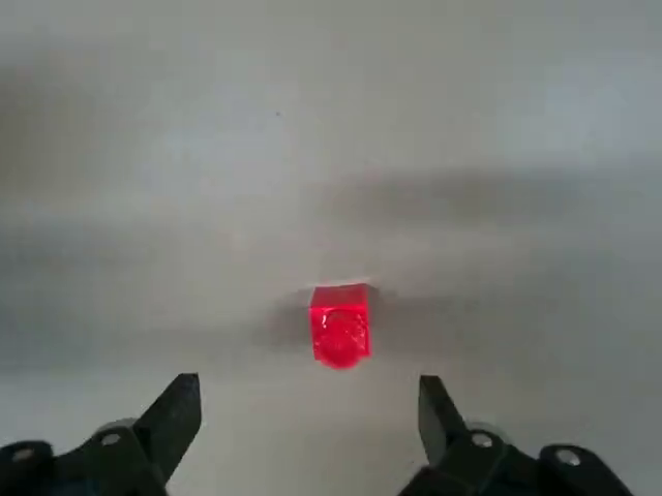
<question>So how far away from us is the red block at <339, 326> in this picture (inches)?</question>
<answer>8.3</answer>
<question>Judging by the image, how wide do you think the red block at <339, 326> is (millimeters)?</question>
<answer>32</answer>
